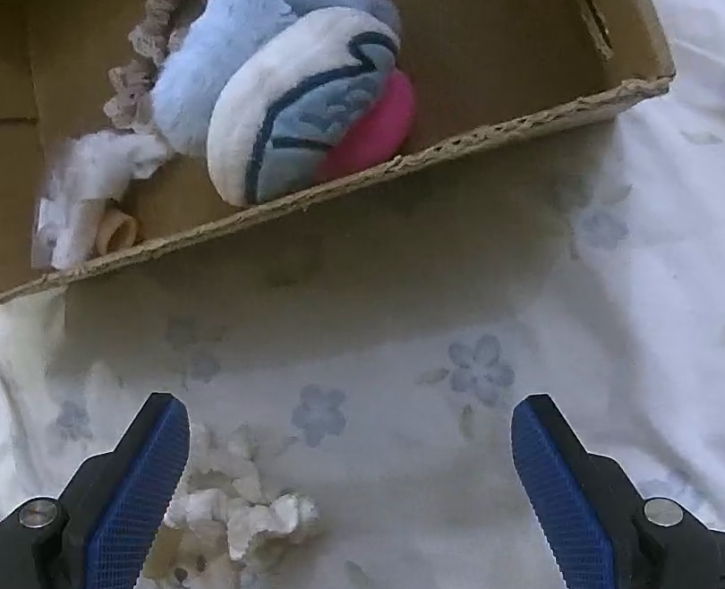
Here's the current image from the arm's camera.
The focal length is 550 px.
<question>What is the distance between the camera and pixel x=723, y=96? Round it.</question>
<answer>14 cm</answer>
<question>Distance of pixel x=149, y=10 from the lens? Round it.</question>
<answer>22 cm</answer>
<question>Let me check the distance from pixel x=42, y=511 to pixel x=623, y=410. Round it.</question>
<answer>15 cm</answer>
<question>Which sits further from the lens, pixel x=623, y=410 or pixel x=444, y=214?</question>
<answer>pixel x=444, y=214</answer>
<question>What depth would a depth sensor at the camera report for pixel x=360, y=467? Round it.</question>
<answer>18 cm</answer>
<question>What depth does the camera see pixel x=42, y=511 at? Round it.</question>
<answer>7 cm</answer>
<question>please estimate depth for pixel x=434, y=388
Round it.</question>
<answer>18 cm</answer>
